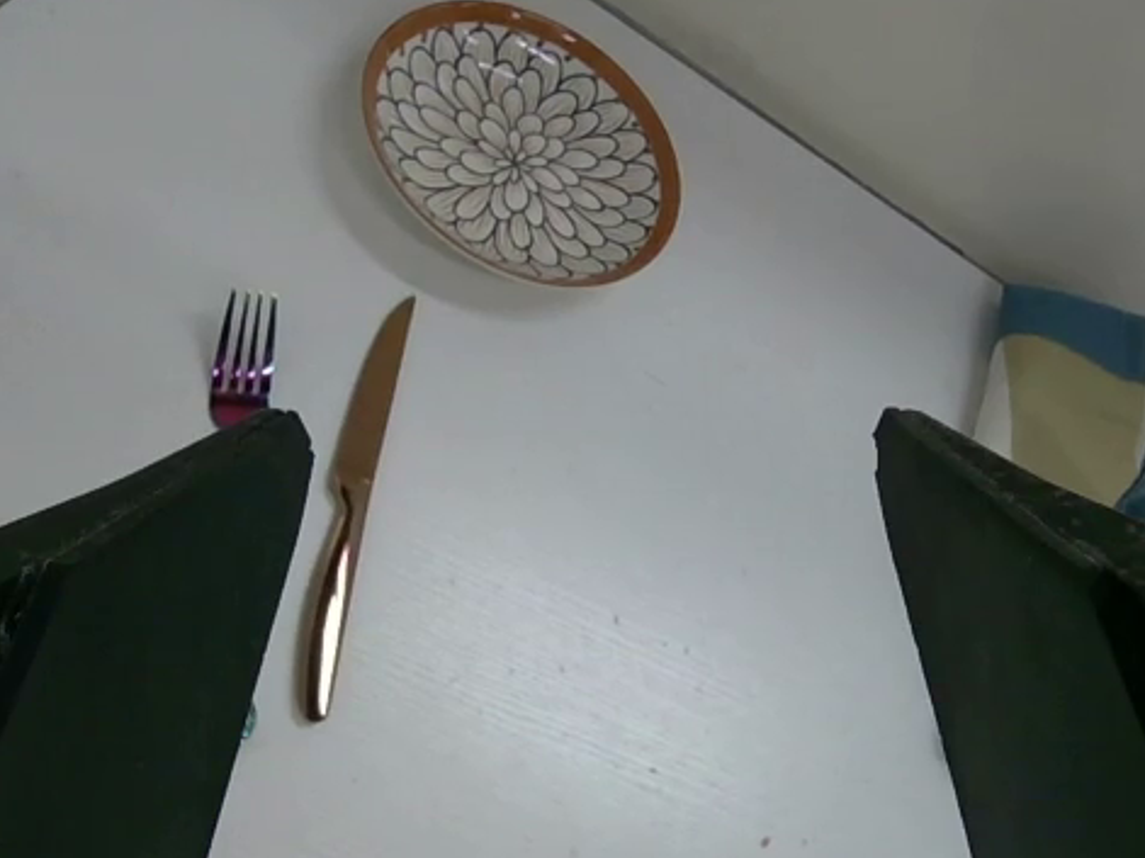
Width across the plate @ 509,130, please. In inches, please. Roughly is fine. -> About 8 in.
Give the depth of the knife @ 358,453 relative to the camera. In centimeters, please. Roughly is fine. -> About 46 cm from the camera.
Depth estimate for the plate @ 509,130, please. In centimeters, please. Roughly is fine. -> About 60 cm.
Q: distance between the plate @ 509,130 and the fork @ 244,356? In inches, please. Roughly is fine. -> Around 9 in, point to point.
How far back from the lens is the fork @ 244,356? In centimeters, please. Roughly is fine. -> It's roughly 45 cm from the lens.
